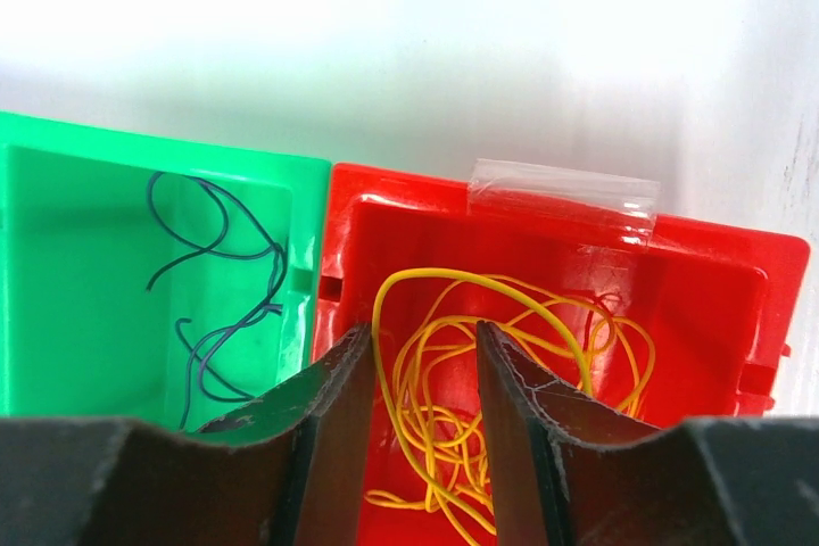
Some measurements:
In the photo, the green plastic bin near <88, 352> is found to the left of the gripper.
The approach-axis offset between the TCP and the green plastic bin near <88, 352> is 1.9cm.
